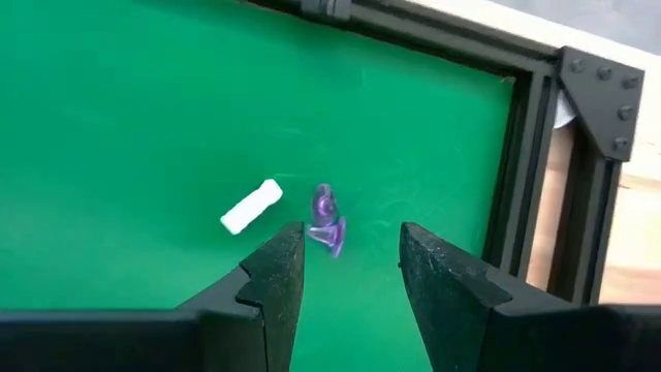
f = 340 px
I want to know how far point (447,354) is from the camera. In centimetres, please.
around 7.6 cm
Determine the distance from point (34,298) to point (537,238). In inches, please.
around 11.5 in
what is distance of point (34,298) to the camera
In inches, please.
around 6.8 in
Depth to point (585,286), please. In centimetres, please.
around 21.0 cm
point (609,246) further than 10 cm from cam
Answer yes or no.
yes
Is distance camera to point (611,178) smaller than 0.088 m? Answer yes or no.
no
